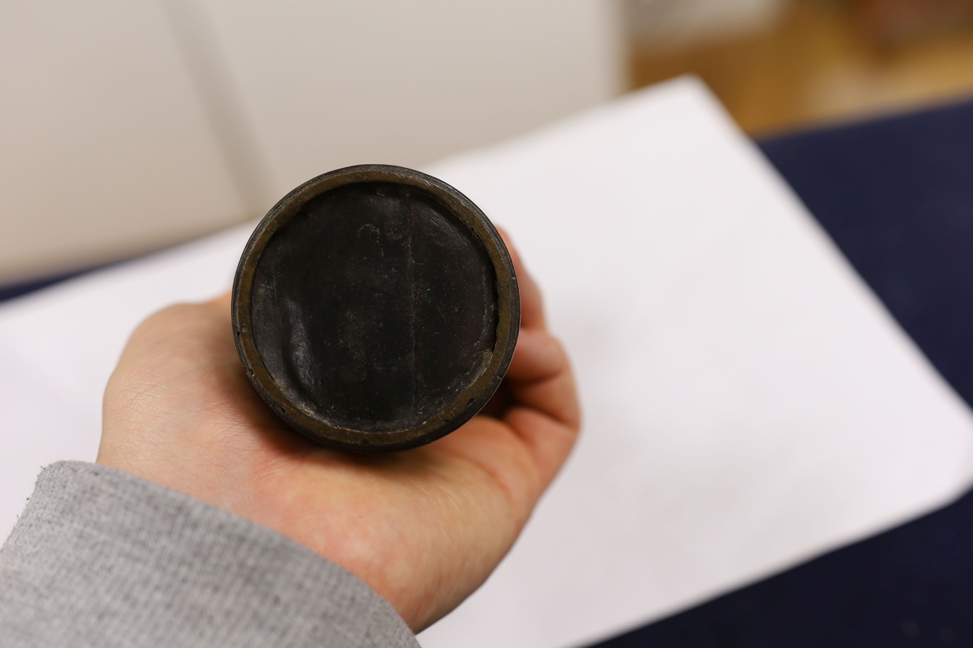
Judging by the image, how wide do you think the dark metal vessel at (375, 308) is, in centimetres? The physical width of the dark metal vessel at (375, 308) comes out to 5.8 centimetres.
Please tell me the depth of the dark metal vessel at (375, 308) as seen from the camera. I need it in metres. Relative to the camera, the dark metal vessel at (375, 308) sits at a depth of 0.205 metres.
